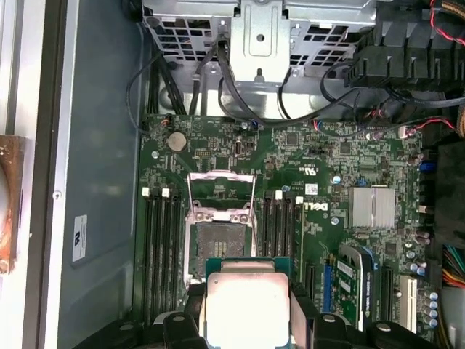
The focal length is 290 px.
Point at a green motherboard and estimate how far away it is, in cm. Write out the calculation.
Pixel: (325, 193)
Opposite edges: (136, 216), (415, 232)
Size in the image = sqrt((415 - 136)^2 + (232 - 216)^2) = 279 px
True size: about 29.8 cm
Distance from the camera = focal length * true size / size in the image = 290 * 29.8 / 279 = 31.0 cm
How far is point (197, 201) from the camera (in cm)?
30.7
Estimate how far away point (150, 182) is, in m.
0.308
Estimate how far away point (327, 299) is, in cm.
29.7
